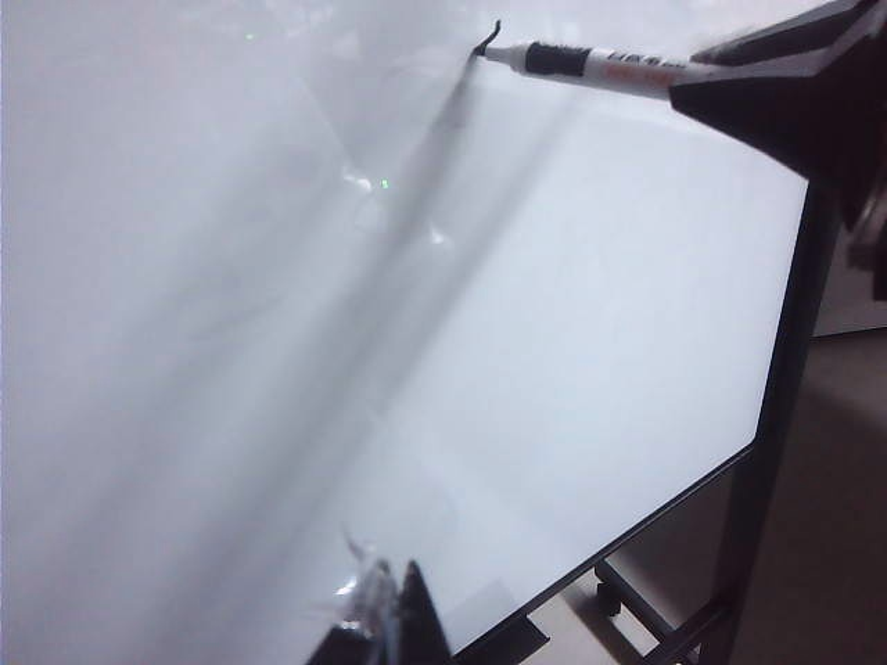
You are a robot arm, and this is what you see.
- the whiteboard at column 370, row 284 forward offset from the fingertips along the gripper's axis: 22.2 cm.
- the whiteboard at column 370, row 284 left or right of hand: Left.
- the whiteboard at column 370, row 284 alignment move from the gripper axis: Left by 3.5 cm / down by 5.2 cm.
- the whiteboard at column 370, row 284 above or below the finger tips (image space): Above.
